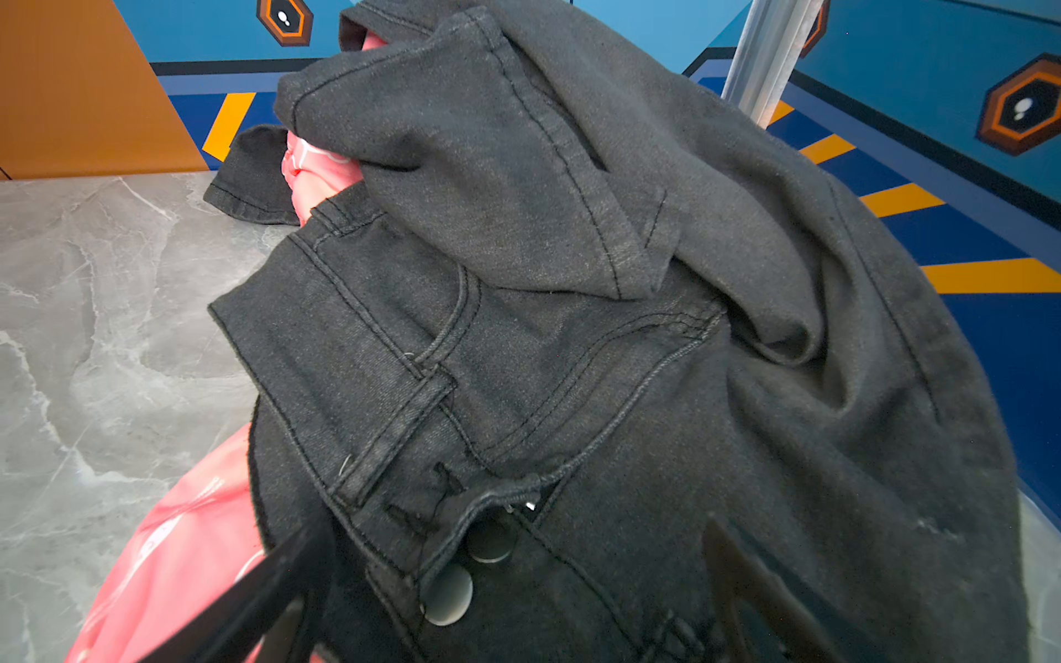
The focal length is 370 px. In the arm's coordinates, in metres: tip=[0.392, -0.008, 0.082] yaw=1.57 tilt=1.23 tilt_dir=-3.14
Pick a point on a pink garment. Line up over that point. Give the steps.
Pink garment: at (184, 562)
Going straight down, the gripper lands at: (514, 571)
Gap right in the picture ≈ -0.117 m
Gap up in the picture ≈ 0.005 m
Picture right, in the arm's axes = (cos(yaw), sin(yaw)) = (cos(1.57), sin(1.57)) = (0.001, 1.000)
Picture up, in the arm's axes = (-sin(yaw), cos(yaw)) = (-1.000, 0.001)
Move = gap right × picture right + gap up × picture up = -0.117 × (0.001, 1.000) + 0.005 × (-1.000, 0.001) = (-0.005, -0.117) m
Target = tip + move = (0.392, -0.008) + (-0.005, -0.117) = (0.387, -0.125) m
Distance to move = √((-0.005)² + (-0.117)²) = 0.117 m
Lined up to begin with (within 0.02 m)? 0.117 ≥ 0.02, so no
